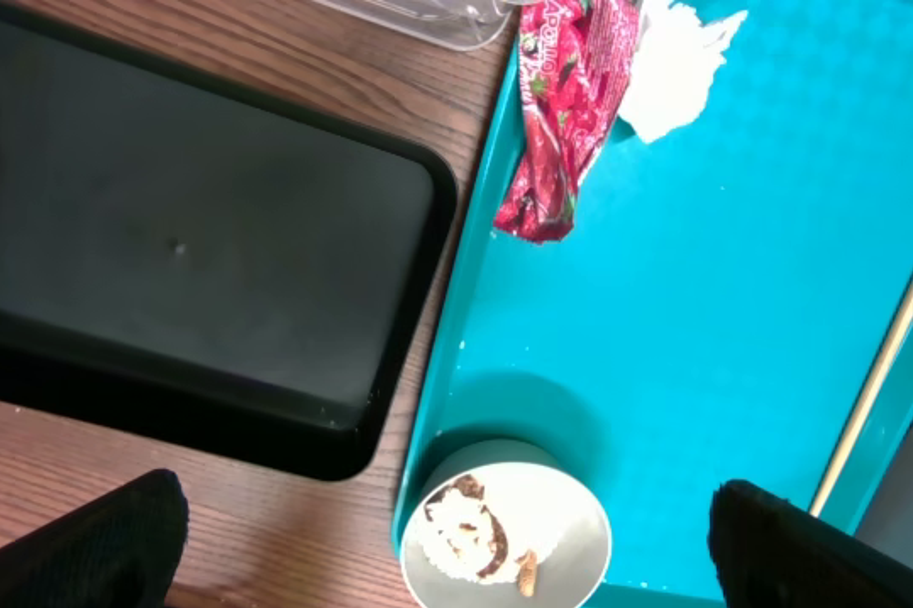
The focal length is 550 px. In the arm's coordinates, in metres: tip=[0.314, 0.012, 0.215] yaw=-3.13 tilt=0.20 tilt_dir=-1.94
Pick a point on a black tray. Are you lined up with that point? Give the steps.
Black tray: at (175, 234)
Going straight down, the gripper lands at: (419, 263)
Gap right in the image: about -0.132 m
Gap up in the image: about 0.017 m
Image right, in the arm's axes = (cos(yaw), sin(yaw)) = (cos(-3.13), sin(-3.13)) = (-1.000, -0.012)
Image up, in the arm's axes = (-sin(yaw), cos(yaw)) = (0.012, -1.000)
Move = gap right * image right + gap up * image up = -0.132 * (-1.000, -0.012) + 0.017 * (0.012, -1.000) = (0.132, -0.015) m
Goal = tip + move = (0.314, 0.012) + (0.132, -0.015) = (0.446, -0.003) m
Length of the move = sqrt(0.132^2 + (-0.015)^2) = 0.133 m
Lined up (within 0.02 m)? 0.133 >= 0.02, so no
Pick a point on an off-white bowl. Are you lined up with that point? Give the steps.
Off-white bowl: at (507, 463)
Going straight down, the gripper lands at: (419, 263)
Gap right in the image: about 0.047 m
Gap up in the image: about -0.108 m
Image right, in the arm's axes = (cos(yaw), sin(yaw)) = (cos(-3.13), sin(-3.13)) = (-1.000, -0.012)
Image up, in the arm's axes = (-sin(yaw), cos(yaw)) = (0.012, -1.000)
Move = gap right * image right + gap up * image up = 0.047 * (-1.000, -0.012) + (-0.108) * (0.012, -1.000) = (-0.048, 0.107) m
Goal = tip + move = (0.314, 0.012) + (-0.048, 0.107) = (0.266, 0.119) m
Length of the move = sqrt((-0.048)^2 + 0.107^2) = 0.117 m
Lined up (within 0.02 m)? 0.117 >= 0.02, so no
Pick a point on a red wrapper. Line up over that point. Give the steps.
Red wrapper: at (578, 33)
Going straight down, the gripper lands at: (419, 263)
Gap right in the image: about 0.073 m
Gap up in the image: about 0.113 m
Image right, in the arm's axes = (cos(yaw), sin(yaw)) = (cos(-3.13), sin(-3.13)) = (-1.000, -0.012)
Image up, in the arm's axes = (-sin(yaw), cos(yaw)) = (0.012, -1.000)
Move = gap right * image right + gap up * image up = 0.073 * (-1.000, -0.012) + 0.113 * (0.012, -1.000) = (-0.072, -0.114) m
Goal = tip + move = (0.314, 0.012) + (-0.072, -0.114) = (0.242, -0.102) m
Length of the move = sqrt((-0.072)^2 + (-0.114)^2) = 0.135 m
Already lined up (within 0.02 m)? 0.135 >= 0.02, so no
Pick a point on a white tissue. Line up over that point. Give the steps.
White tissue: at (676, 65)
Going straight down, the gripper lands at: (419, 263)
Gap right in the image: about 0.119 m
Gap up in the image: about 0.100 m
Image right, in the arm's axes = (cos(yaw), sin(yaw)) = (cos(-3.13), sin(-3.13)) = (-1.000, -0.012)
Image up, in the arm's axes = (-sin(yaw), cos(yaw)) = (0.012, -1.000)
Move = gap right * image right + gap up * image up = 0.119 * (-1.000, -0.012) + 0.100 * (0.012, -1.000) = (-0.118, -0.101) m
Goal = tip + move = (0.314, 0.012) + (-0.118, -0.101) = (0.196, -0.089) m
Length of the move = sqrt((-0.118)^2 + (-0.101)^2) = 0.155 m
Already lined up (within 0.02 m)? 0.155 >= 0.02, so no
